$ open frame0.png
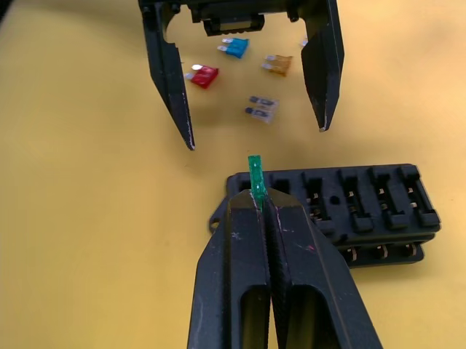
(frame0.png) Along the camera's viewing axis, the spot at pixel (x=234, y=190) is 5.4 inches out.
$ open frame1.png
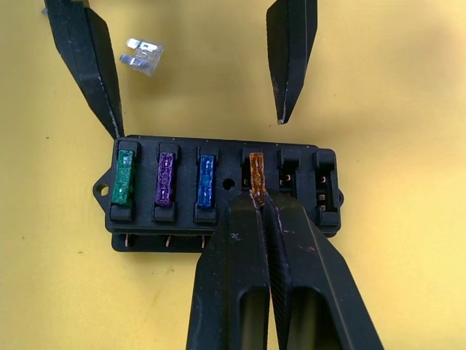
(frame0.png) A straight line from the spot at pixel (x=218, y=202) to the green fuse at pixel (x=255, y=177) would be 2.1 inches long.
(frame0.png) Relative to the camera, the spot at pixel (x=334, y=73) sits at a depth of 5.8 inches.
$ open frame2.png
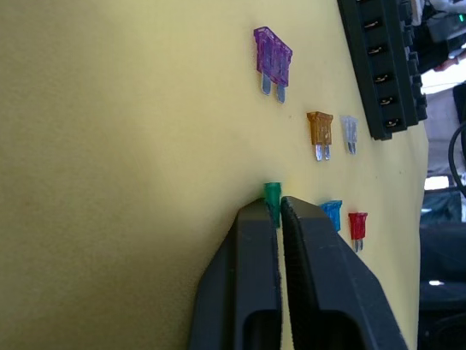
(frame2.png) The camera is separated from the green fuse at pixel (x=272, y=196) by 3.9 inches.
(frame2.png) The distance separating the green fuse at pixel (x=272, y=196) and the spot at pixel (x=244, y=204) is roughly 0.4 inches.
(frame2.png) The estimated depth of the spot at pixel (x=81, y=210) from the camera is 2.3 inches.
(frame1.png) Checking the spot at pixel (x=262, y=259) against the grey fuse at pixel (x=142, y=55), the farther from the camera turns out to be the grey fuse at pixel (x=142, y=55).
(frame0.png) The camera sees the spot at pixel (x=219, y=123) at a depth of 7.3 inches.
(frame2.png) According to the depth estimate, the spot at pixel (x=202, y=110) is 3.4 inches from the camera.
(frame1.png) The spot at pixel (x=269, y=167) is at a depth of 4.7 inches.
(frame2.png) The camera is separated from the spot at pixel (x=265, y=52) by 4.3 inches.
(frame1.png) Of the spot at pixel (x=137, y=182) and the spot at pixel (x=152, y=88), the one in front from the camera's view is the spot at pixel (x=137, y=182).
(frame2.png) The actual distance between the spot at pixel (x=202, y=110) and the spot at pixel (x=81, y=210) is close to 1.6 inches.
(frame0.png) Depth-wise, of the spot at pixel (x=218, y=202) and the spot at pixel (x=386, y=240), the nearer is the spot at pixel (x=386, y=240).
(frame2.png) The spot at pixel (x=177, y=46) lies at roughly 3.3 inches from the camera.
